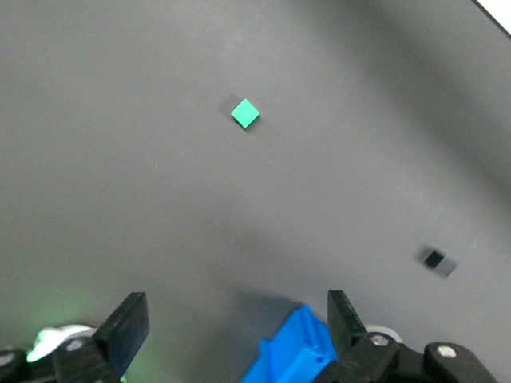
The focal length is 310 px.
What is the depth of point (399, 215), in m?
0.605
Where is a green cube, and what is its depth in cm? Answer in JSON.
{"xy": [245, 112], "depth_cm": 54.6}
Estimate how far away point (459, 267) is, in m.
0.629
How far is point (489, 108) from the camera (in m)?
0.560
